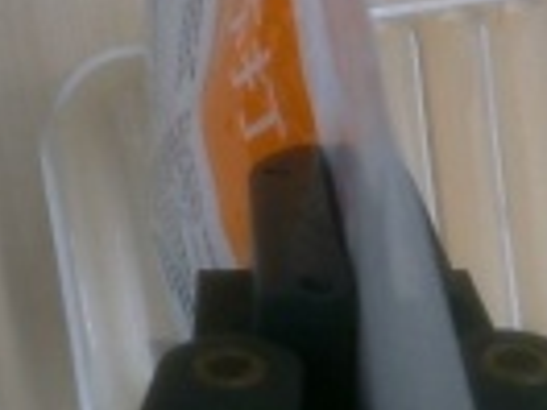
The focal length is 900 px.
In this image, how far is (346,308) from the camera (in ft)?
0.272

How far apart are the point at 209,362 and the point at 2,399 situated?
288 millimetres

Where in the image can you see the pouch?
(242, 51)

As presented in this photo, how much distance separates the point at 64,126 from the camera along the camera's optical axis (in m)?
0.327

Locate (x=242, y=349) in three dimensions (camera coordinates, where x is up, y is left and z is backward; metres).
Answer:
(-0.012, 0.003, -0.078)

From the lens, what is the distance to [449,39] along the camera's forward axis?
30.0cm

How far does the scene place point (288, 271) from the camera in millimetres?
86

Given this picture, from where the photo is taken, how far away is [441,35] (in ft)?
0.981

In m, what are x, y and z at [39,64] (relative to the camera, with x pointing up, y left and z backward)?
(0.052, 0.085, -0.323)

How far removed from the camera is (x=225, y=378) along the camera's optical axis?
3.02 inches

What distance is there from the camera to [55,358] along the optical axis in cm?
34.2

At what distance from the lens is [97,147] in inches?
12.95
